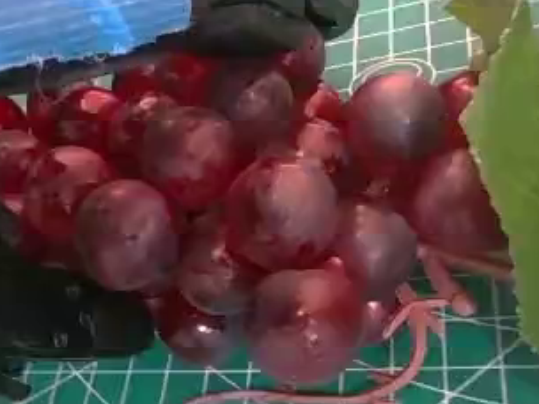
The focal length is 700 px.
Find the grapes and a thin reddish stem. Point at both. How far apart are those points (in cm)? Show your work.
Grapes: at (254, 197), depth ~ 9.6 cm
Thin reddish stem: at (394, 385), depth ~ 12.9 cm
Offset in the image plane ~ 4.6 cm
Depth offset = 12.9 - 9.6 = 3.3 cm
Straight-line distance = sqrt(offset in the image plane**2 + depth offset**2) = sqrt(4.6**2 + 3.3**2) = 5.7 cm
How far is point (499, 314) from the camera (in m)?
0.129
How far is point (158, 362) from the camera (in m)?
0.155
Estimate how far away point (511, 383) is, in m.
0.120
